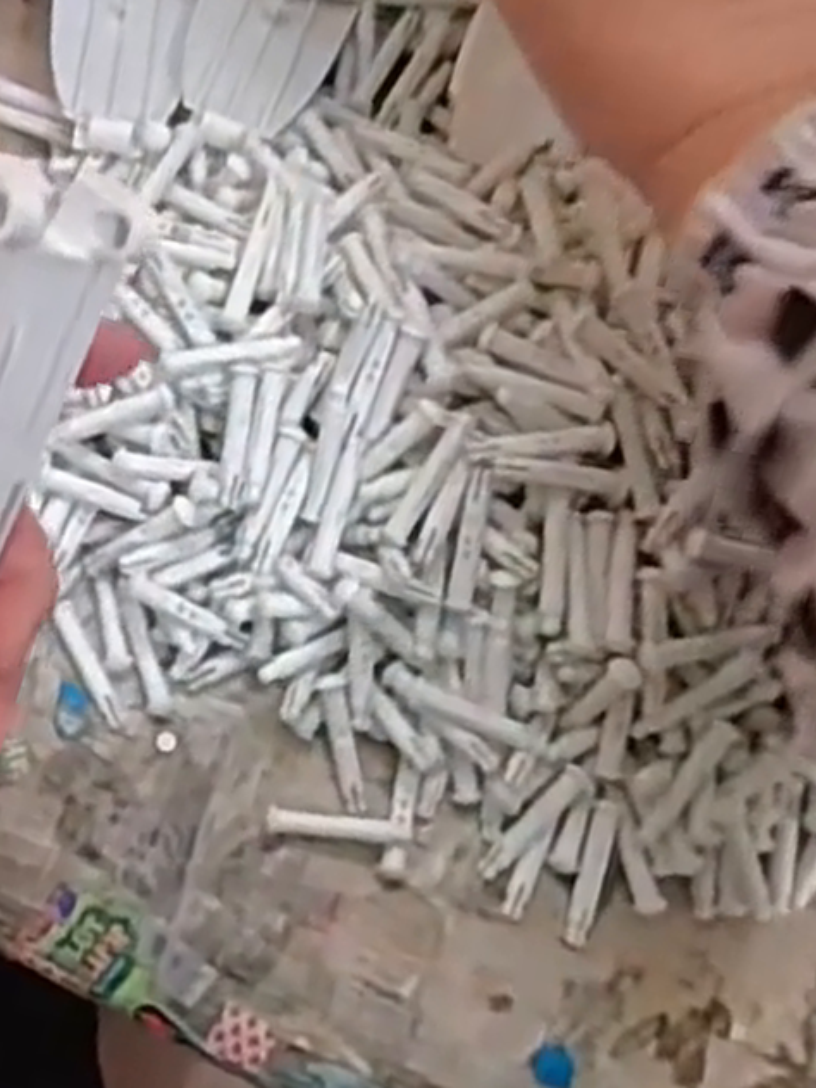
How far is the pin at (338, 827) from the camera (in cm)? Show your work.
Opposite edges: (265, 819), (413, 834)
Actual size ~ 4.1 cm
Size in pixels = sqrt((413 - 265)**2 + (834 - 819)**2) = 149 px
Focal length ~ 1320 px
Depth = focal length * actual size / size in pixels = 1320 * 4.1 / 149 = 36.3 cm
